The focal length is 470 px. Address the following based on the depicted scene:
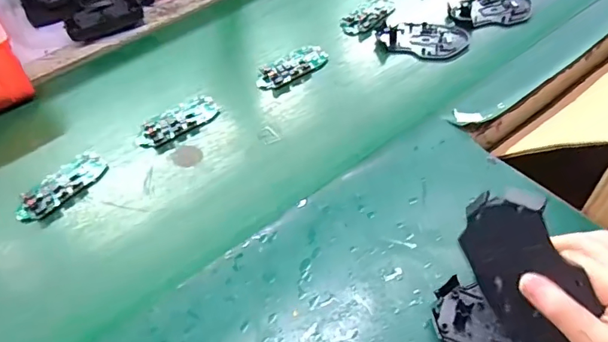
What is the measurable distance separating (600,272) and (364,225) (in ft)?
0.61

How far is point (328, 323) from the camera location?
37.1 cm

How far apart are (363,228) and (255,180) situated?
0.388ft

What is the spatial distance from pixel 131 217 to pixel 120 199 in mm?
33

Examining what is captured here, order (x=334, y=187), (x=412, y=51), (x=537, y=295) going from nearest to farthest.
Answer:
(x=537, y=295) → (x=334, y=187) → (x=412, y=51)

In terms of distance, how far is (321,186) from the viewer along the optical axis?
45.7cm

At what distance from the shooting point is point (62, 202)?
48.0 centimetres

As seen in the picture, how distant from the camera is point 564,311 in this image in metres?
0.30

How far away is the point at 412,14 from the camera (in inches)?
25.82

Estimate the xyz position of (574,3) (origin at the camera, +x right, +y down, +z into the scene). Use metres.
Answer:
(0.372, -0.230, 0.640)

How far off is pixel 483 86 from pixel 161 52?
45.4cm

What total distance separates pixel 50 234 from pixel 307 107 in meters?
0.30

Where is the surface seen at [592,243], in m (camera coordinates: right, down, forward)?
(0.206, 0.052, 0.333)

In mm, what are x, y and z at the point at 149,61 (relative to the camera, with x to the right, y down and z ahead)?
(-225, -159, 678)

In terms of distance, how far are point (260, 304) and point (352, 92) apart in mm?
278

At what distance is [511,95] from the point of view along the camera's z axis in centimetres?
52.4

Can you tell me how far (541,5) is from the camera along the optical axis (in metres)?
0.64

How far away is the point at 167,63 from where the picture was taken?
2.228ft

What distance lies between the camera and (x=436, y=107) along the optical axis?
0.52 metres

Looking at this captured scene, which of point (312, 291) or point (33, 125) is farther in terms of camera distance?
point (33, 125)

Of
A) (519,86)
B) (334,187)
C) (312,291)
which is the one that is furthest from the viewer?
(519,86)

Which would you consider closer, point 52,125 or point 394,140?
point 394,140
